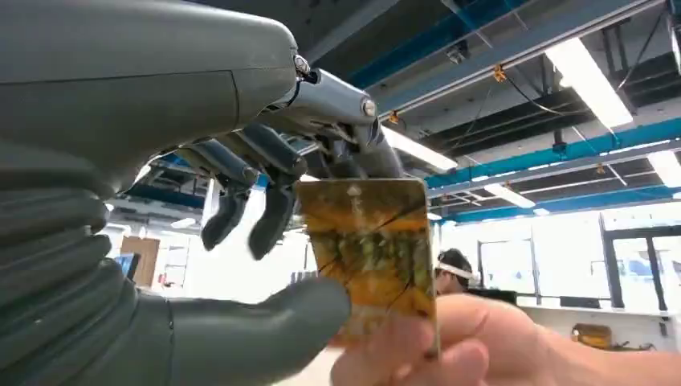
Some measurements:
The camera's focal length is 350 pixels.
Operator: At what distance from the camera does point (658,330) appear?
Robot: 184.1 centimeters.
